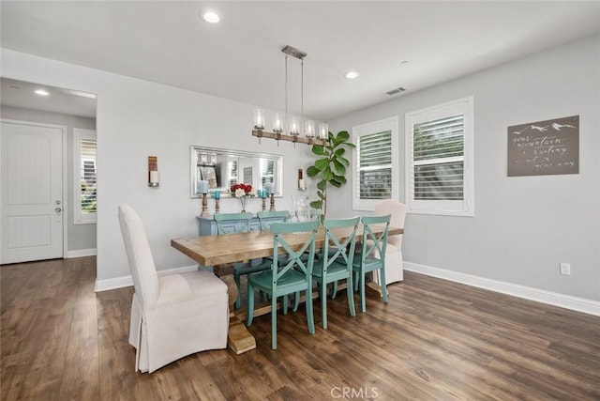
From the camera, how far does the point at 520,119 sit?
10.4 feet

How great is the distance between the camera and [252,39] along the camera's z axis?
274 cm

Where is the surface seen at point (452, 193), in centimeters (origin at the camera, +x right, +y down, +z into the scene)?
(216, -9, 382)

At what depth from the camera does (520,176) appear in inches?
125

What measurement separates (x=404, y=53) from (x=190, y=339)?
3483 millimetres

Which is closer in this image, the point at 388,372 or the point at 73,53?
the point at 388,372

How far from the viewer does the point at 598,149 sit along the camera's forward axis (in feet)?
8.80

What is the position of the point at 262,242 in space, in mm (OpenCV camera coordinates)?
(-339, 386, 2463)

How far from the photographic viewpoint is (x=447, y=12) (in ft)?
7.70

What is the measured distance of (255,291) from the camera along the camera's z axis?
11.2ft

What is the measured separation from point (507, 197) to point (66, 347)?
4.71m

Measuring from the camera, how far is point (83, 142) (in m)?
5.21

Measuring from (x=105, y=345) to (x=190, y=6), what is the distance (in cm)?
287

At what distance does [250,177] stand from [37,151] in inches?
151

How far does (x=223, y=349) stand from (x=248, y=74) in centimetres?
318

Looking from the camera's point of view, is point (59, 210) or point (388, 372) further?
point (59, 210)

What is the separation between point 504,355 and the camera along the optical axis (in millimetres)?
2023

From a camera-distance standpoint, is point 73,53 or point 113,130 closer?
point 73,53

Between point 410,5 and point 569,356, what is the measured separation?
9.87 feet

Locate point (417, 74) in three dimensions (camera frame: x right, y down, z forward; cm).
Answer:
(156, -167, 357)

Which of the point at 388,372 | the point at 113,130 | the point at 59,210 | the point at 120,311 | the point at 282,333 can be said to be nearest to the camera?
the point at 388,372

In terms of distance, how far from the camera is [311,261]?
7.66 ft

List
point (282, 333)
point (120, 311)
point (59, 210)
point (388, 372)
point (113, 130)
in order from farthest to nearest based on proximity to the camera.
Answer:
point (59, 210) > point (113, 130) > point (120, 311) > point (282, 333) > point (388, 372)
